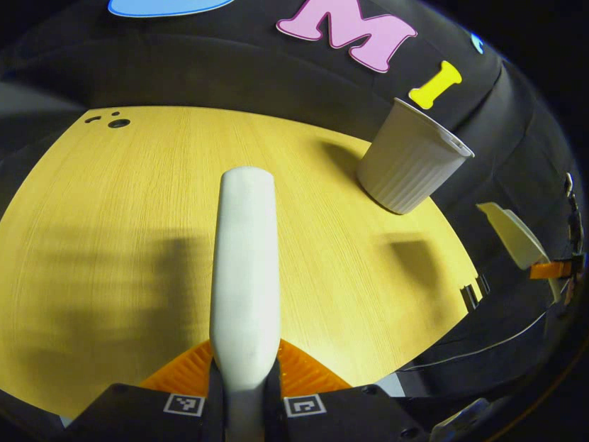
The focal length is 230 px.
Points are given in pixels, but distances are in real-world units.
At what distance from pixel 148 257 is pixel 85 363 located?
14.7 centimetres

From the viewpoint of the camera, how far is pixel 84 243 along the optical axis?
166 millimetres

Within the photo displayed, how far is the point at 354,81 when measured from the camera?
490mm

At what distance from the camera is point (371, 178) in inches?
18.16

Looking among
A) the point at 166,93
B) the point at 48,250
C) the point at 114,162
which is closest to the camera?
the point at 48,250

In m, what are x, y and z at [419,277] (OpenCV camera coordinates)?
(0.245, 0.112, 0.375)

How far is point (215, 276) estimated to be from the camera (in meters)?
0.11

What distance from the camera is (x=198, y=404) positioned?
0.166 ft

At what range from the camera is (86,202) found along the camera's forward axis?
0.20 meters

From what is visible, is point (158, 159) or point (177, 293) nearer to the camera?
point (177, 293)

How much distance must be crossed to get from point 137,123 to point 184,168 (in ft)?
0.70

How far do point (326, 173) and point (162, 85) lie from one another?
17.87 inches

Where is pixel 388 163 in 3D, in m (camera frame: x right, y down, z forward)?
(0.193, -0.130, 0.415)

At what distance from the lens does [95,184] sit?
0.22 meters

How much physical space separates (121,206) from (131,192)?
0.096ft

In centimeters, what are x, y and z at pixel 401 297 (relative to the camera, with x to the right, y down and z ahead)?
(18.1, 13.2, 32.1)

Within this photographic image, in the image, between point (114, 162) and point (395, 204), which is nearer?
point (114, 162)

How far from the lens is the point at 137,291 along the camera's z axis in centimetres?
16.9

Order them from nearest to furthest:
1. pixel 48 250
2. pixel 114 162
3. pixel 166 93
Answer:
pixel 48 250, pixel 114 162, pixel 166 93

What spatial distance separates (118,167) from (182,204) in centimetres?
13.7

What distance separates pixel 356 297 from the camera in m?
0.28

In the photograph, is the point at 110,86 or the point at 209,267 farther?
the point at 110,86

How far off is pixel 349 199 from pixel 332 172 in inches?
3.43
